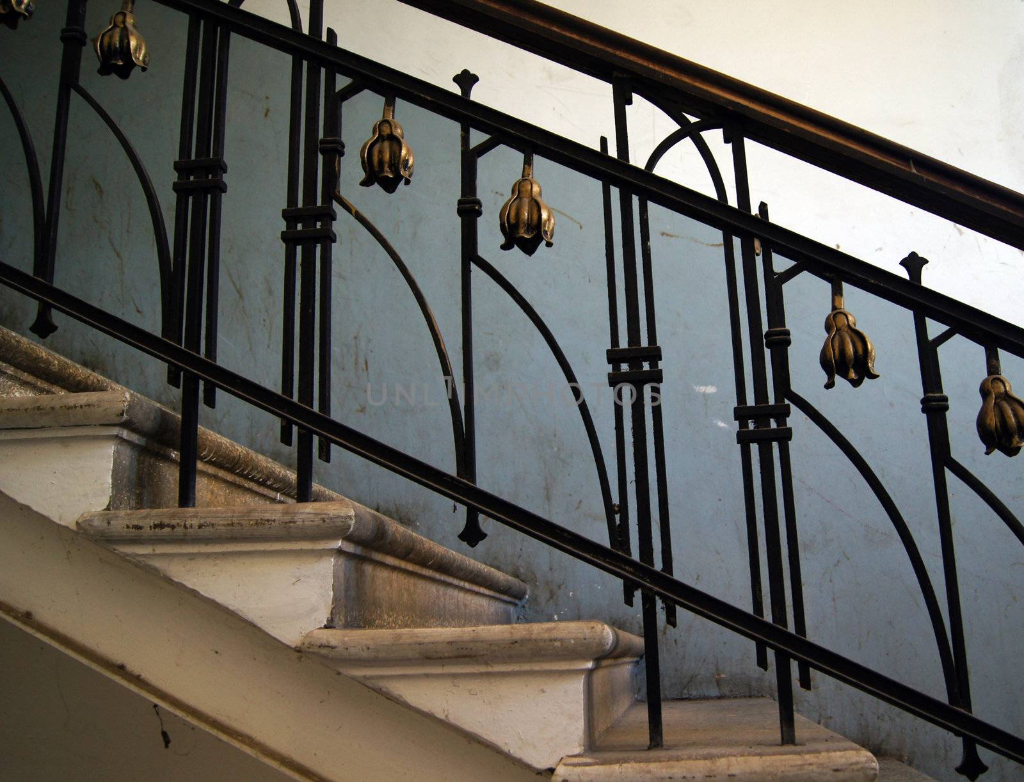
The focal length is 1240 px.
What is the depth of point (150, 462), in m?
1.73
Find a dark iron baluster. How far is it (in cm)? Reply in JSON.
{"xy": [639, 422], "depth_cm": 165.4}
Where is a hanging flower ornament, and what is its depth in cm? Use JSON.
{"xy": [846, 345], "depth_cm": 165.4}
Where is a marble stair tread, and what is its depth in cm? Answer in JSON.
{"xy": [296, 527], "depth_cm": 154.5}
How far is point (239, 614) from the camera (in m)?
1.55
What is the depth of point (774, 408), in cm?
164.7
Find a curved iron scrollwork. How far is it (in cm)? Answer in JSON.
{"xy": [899, 530], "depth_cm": 164.9}
